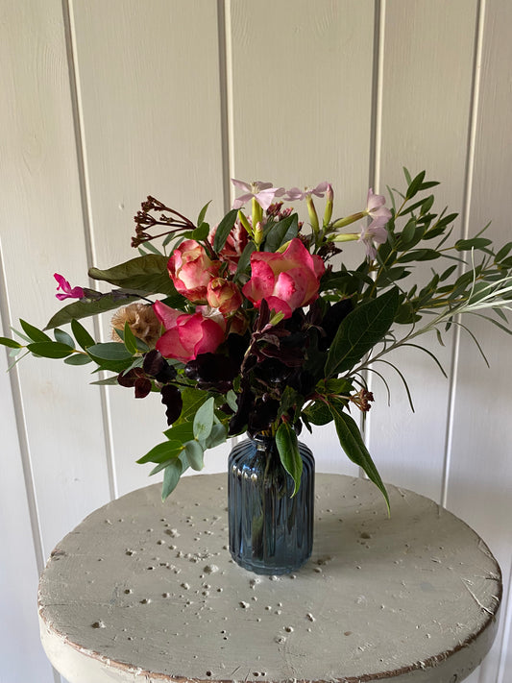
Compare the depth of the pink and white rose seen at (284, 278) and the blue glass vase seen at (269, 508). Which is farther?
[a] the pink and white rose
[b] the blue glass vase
[b]
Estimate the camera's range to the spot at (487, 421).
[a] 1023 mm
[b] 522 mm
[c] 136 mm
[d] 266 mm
[a]
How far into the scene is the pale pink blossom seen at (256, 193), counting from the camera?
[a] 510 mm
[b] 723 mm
[b]
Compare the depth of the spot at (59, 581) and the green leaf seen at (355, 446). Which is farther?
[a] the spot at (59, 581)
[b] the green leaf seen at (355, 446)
[a]
